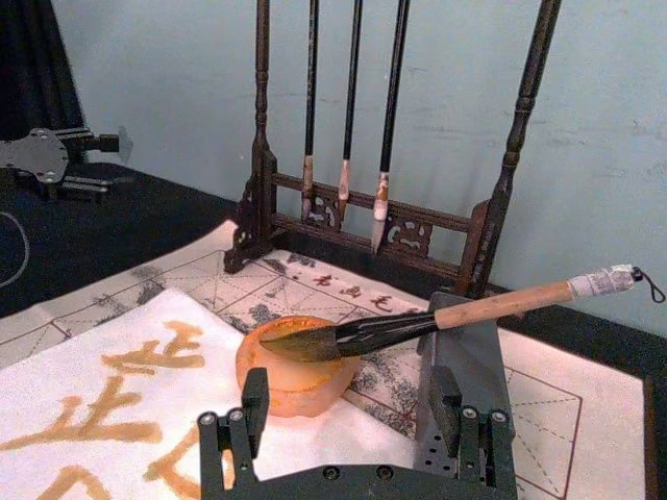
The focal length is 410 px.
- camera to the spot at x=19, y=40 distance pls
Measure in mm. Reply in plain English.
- Somewhere near 780 mm.
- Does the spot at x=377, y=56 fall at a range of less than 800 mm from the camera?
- Yes
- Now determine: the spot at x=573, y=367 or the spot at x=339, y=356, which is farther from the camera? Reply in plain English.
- That's the spot at x=573, y=367.
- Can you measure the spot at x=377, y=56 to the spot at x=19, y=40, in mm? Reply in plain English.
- It comes to 743 mm.
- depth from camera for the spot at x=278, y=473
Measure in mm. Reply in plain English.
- Roughly 245 mm from the viewpoint.
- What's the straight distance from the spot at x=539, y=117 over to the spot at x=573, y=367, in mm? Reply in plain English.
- Close to 235 mm.
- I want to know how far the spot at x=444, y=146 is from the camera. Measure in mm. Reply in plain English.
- Maybe 459 mm.
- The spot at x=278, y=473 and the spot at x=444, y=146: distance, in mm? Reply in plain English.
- Around 366 mm.
